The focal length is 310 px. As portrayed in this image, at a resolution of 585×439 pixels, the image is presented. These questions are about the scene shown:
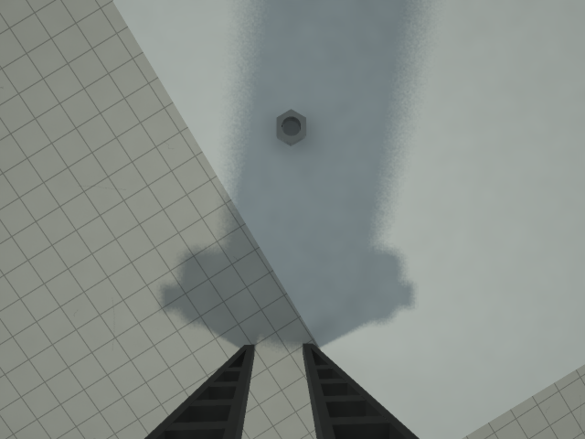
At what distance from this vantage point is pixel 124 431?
145 mm

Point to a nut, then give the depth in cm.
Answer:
(294, 118), 13.6 cm

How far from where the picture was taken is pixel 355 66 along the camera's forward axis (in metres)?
0.141

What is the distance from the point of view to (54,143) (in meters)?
0.138

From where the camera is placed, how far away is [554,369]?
152 millimetres

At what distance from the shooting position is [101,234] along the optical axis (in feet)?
0.461

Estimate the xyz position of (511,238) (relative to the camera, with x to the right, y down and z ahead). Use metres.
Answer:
(0.104, 0.009, 0.148)

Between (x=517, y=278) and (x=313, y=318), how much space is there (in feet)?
0.328

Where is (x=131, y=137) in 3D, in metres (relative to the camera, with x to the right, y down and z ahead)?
(-0.072, -0.037, 0.139)

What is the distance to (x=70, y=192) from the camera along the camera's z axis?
0.457ft

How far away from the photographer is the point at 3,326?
0.461ft

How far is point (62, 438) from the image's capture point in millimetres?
144
